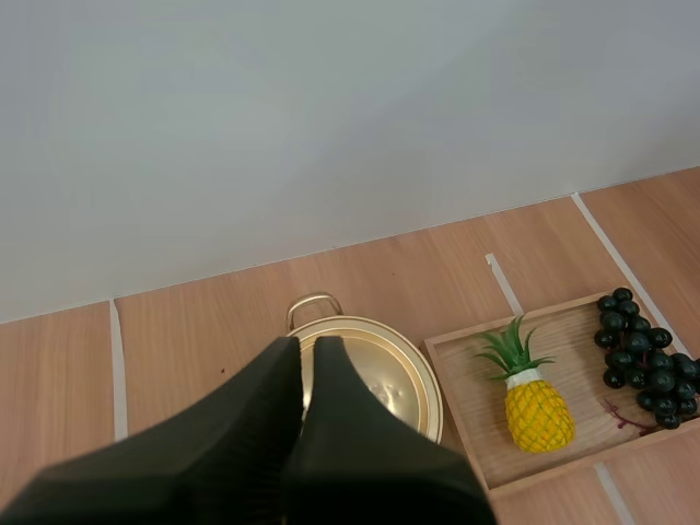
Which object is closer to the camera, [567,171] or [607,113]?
[607,113]

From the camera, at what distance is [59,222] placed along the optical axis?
36.5 cm

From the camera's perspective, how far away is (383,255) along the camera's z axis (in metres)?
0.54

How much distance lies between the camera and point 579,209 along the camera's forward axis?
0.60 metres

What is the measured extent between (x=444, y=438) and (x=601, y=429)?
0.16 metres

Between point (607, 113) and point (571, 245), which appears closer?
point (607, 113)

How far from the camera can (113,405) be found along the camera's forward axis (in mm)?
430

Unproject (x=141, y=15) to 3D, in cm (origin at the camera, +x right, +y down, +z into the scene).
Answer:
(-12.4, -14.0, 24.1)

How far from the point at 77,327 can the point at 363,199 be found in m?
0.35

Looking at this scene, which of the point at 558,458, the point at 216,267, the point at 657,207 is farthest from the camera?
the point at 657,207

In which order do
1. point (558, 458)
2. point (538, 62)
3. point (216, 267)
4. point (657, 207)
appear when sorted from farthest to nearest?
point (657, 207), point (216, 267), point (558, 458), point (538, 62)

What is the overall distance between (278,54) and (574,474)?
0.46m

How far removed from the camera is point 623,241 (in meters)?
0.57

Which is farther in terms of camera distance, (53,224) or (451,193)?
(451,193)

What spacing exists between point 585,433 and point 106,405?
49.2 cm

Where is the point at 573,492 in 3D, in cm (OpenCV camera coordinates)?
(21.1, 22.7, 41.1)

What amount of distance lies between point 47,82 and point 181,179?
0.12 metres

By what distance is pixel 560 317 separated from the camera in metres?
0.50

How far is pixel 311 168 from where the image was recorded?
0.40 meters

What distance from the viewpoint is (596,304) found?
0.51m

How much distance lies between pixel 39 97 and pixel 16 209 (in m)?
0.12

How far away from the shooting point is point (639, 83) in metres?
0.43

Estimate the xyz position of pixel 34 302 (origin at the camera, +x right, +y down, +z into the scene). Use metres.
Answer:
(-0.350, 0.045, 0.455)
